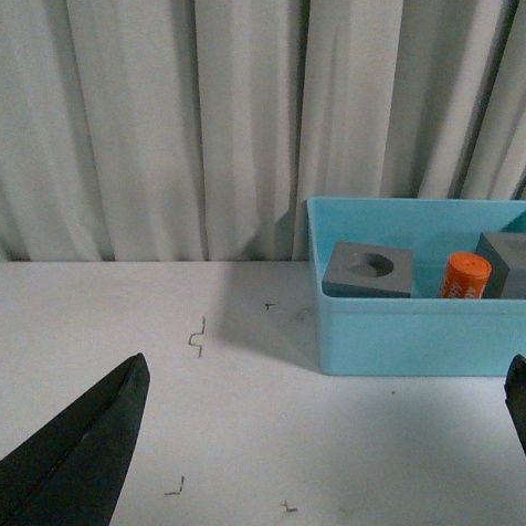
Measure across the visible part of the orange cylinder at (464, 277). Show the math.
Physical size ≈ 4.0 cm
Opposite edges: (446, 272), (485, 283)
Apparent size = √((485 - 446)² + (283 - 272)²) = 41 px
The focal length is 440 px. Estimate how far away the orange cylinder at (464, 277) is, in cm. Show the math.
Distance = focal length · physical size / apparent size = 440 · 4.0 / 41 = 42.9 cm
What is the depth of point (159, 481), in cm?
35.5
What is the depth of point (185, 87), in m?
0.504
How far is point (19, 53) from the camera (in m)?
0.465
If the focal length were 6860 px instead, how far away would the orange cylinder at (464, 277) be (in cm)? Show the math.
Distance = focal length · physical size / apparent size = 6860 · 4.0 / 41 = 669.3 cm
